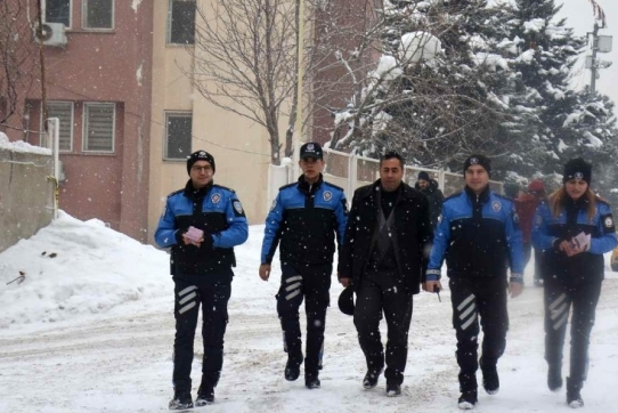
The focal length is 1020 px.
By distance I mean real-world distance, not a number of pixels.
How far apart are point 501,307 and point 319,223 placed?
153 centimetres

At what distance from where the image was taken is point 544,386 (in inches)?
323

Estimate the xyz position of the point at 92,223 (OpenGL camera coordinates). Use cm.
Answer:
(-364, -28, -1724)

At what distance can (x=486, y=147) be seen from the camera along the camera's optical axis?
3319cm

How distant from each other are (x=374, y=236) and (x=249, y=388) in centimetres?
162

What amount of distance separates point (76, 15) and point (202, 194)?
18.4 meters

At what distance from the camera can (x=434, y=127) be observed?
87.2 feet

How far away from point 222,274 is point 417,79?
15658mm

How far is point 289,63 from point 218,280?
49.2 ft

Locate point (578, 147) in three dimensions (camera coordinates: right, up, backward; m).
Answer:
(10.72, 2.33, -40.29)

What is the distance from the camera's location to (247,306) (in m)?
14.9

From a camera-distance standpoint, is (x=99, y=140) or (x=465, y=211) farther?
(x=99, y=140)

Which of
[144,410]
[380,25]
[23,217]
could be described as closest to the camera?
[144,410]

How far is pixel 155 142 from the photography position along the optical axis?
1015 inches

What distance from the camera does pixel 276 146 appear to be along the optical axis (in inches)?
838

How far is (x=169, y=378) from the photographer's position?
869cm

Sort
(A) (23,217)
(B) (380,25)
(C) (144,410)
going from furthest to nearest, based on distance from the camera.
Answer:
(B) (380,25), (A) (23,217), (C) (144,410)

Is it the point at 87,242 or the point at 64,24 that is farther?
the point at 64,24

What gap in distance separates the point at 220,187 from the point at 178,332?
1.11m

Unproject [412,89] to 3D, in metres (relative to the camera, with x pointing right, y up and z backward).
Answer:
(2.31, 2.61, -22.78)

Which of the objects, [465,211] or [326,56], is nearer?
[465,211]

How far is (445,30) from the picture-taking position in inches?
850

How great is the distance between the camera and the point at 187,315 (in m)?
7.26
